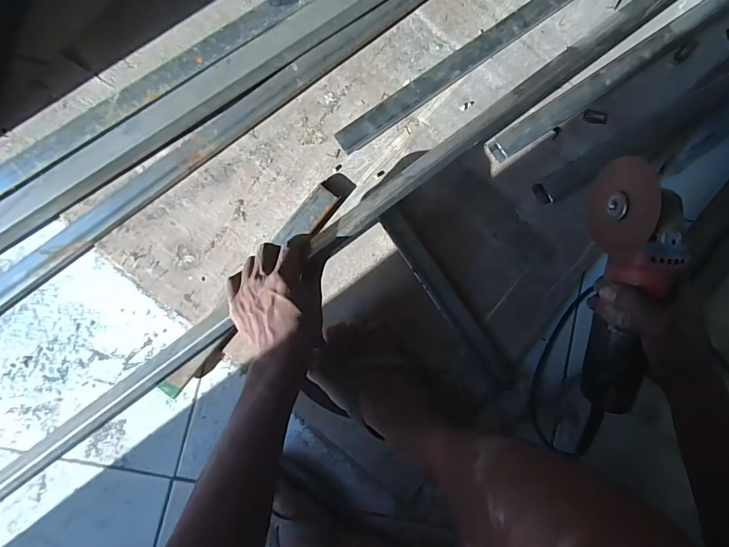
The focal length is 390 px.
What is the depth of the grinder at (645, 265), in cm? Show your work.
Endpoints: (640, 158), (578, 454)
Actual size ≈ 32.0 cm
Size in the image = √((640 - 578)² + (454 - 158)²) = 302 px
Depth = focal length × actual size / size in the image = 390 × 32.0 / 302 = 41.3 cm
